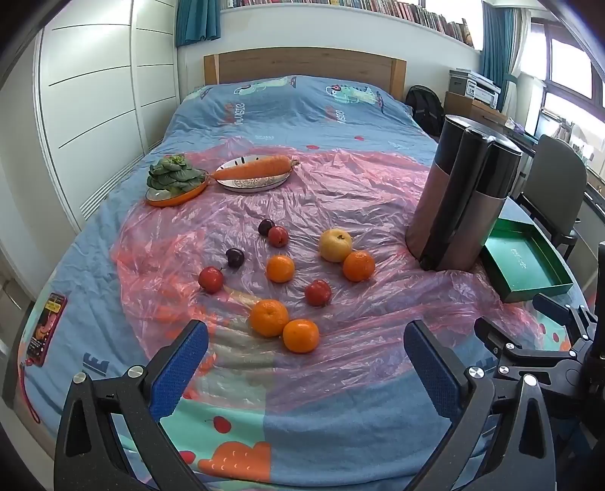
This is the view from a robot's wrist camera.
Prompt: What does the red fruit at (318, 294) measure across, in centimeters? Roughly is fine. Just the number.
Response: 3

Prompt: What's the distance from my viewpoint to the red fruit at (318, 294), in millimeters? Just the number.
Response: 288

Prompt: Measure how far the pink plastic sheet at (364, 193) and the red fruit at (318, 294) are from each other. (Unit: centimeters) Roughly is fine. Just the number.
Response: 28

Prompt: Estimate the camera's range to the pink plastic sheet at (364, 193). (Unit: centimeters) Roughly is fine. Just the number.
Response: 47

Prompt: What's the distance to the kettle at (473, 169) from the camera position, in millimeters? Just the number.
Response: 185

